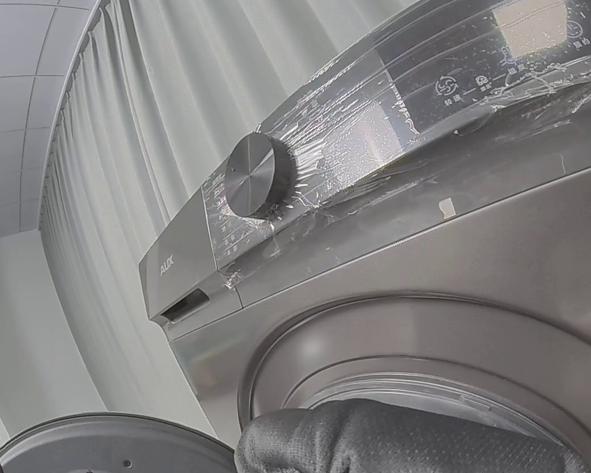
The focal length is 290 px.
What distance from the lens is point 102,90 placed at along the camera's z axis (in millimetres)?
1636

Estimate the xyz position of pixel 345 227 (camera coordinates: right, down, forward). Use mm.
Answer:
(31, -6, 183)

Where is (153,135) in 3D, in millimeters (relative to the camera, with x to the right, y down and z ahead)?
(-610, -454, 1240)

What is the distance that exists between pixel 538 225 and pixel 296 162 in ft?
0.477

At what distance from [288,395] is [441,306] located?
187mm

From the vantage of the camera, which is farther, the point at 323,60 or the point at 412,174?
the point at 323,60

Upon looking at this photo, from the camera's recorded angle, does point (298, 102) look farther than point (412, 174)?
Yes

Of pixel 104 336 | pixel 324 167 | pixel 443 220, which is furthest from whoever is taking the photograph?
pixel 104 336

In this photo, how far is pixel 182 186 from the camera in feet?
3.778

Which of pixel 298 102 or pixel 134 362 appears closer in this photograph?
pixel 298 102

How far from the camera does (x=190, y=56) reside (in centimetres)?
107.0

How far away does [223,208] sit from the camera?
255 mm

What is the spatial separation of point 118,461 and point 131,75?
1.657 m

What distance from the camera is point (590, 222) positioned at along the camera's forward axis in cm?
10.0

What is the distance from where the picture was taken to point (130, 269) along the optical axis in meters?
1.595

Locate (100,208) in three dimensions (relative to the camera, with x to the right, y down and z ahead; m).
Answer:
(-1.278, -0.238, 1.801)

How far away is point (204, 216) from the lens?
278mm

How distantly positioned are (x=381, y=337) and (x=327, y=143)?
133 mm

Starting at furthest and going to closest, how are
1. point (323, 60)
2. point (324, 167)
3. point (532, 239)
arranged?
point (323, 60) → point (324, 167) → point (532, 239)

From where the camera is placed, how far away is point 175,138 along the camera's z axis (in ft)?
3.733

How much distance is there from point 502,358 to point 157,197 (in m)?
1.371

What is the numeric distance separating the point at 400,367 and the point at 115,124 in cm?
185.4

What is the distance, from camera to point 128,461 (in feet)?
0.784
